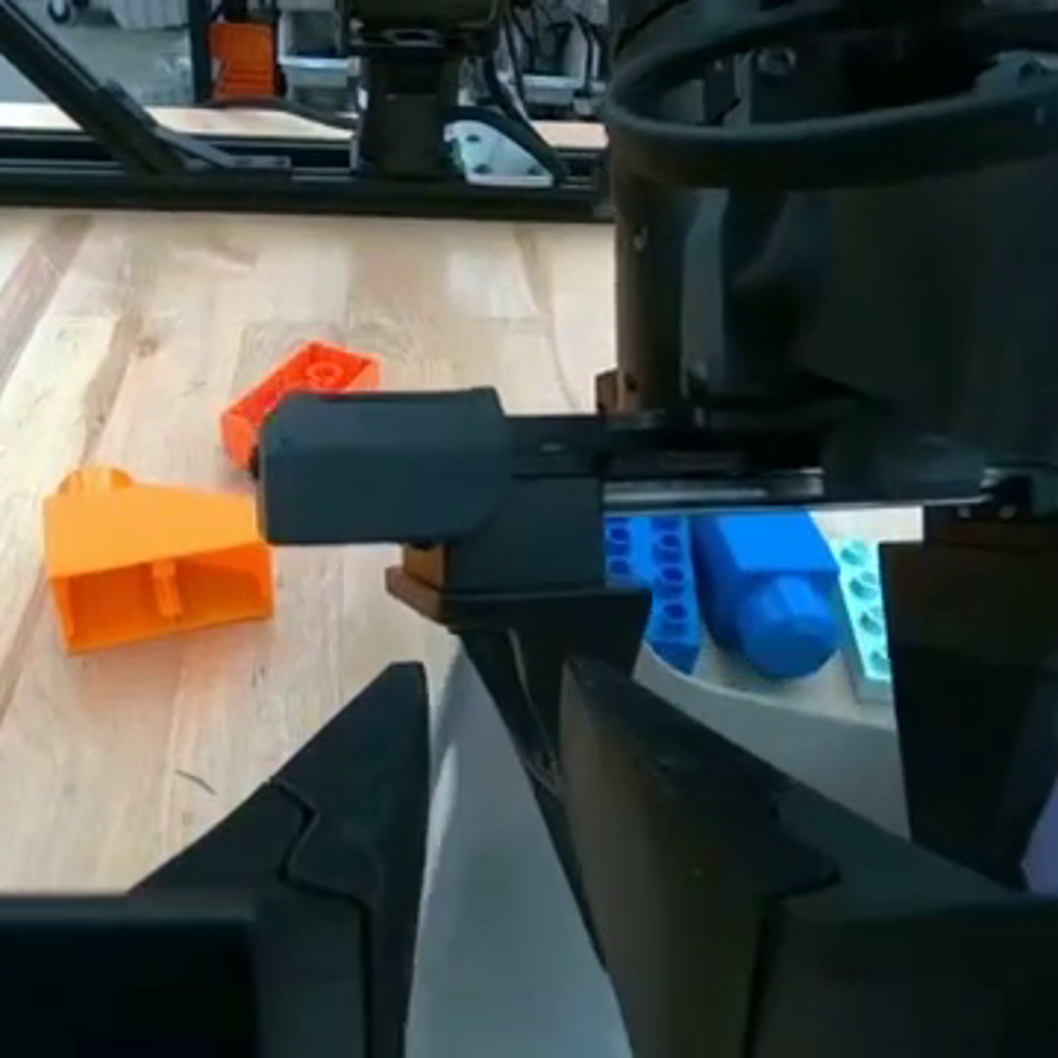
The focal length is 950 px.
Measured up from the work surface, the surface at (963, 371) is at 6.3 inches.
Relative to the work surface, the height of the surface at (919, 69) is 7.2 inches.
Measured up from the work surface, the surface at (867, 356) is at 6.1 inches.
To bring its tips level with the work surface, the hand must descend 5.1 inches.
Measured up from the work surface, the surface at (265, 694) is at 0.0 inches.
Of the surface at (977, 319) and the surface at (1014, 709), the surface at (1014, 709) is lower.
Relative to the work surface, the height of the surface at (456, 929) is 0.0 inches.
